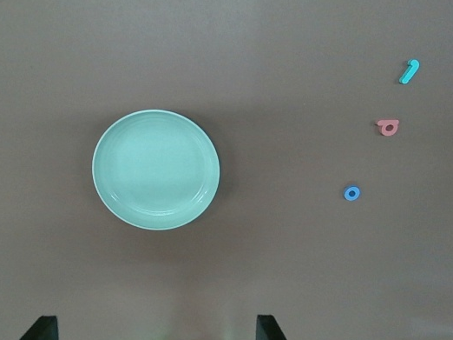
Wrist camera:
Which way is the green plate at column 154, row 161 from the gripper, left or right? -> Pretty sure it's left.
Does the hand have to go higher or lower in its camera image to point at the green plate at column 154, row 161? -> Nudge it up.
